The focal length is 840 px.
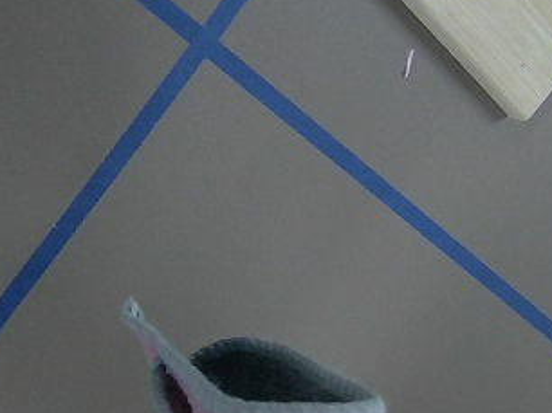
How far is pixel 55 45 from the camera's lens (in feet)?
1.258

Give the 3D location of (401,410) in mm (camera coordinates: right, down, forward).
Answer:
(77, 125, 511)

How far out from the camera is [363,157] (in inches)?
17.88

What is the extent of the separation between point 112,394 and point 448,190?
217 millimetres

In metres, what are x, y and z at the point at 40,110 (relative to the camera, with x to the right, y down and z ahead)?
(-0.109, -0.044, 0.389)

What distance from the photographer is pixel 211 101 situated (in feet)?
1.366

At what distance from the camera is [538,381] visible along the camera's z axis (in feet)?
1.782

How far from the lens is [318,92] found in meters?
0.435

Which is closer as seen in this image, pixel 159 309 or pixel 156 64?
pixel 156 64

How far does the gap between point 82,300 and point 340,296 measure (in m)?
0.144

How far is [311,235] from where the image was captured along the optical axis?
17.95 inches

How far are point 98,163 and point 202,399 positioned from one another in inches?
11.30

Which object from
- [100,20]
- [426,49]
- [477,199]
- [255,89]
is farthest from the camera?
[477,199]

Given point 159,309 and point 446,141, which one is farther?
point 446,141

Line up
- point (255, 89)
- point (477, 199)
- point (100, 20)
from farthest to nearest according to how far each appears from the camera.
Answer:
point (477, 199) → point (255, 89) → point (100, 20)

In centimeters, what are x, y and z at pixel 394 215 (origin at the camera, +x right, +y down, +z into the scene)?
(6.6, 0.5, 47.1)

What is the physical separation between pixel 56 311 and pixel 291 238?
12.8cm

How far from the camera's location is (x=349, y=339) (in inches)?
19.03

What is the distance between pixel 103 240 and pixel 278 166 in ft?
0.320

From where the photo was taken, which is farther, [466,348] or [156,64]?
[466,348]

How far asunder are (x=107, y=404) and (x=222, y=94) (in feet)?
0.572

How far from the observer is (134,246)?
42.2cm

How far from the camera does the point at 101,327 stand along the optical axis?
428 mm
